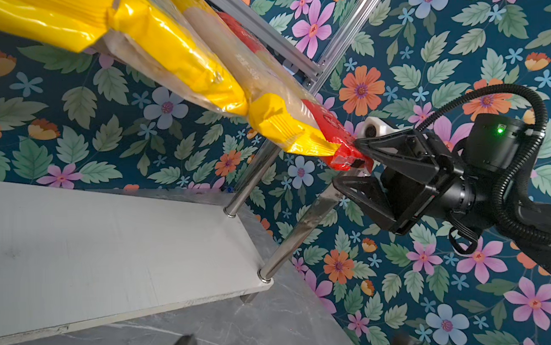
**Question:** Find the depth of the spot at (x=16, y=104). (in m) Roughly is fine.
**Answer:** 0.42 metres

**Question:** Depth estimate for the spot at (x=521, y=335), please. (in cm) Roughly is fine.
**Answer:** 55 centimetres

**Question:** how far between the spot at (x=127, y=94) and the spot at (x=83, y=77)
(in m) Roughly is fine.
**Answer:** 0.07 metres

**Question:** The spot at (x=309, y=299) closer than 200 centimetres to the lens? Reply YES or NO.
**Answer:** YES

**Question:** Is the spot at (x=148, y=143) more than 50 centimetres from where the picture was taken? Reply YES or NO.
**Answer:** YES

